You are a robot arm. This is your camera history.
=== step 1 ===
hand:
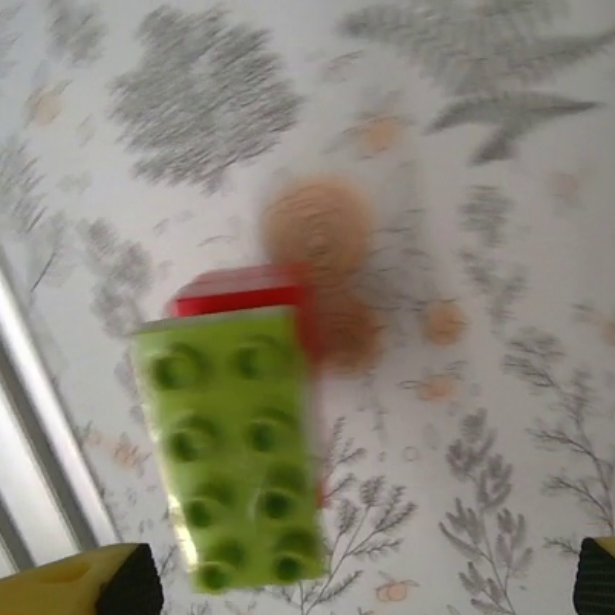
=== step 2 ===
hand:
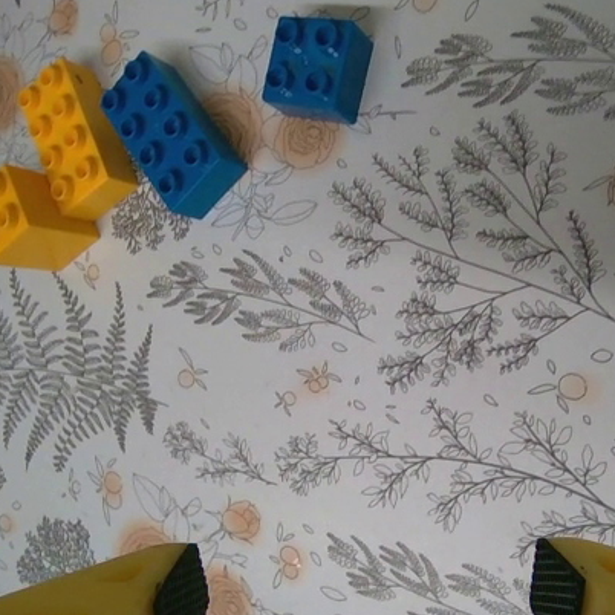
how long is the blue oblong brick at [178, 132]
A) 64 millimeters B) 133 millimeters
A)
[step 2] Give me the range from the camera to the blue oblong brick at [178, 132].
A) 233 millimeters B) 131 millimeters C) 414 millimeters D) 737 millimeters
A)
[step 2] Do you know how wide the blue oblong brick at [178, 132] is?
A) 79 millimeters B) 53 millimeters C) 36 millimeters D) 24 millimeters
C)
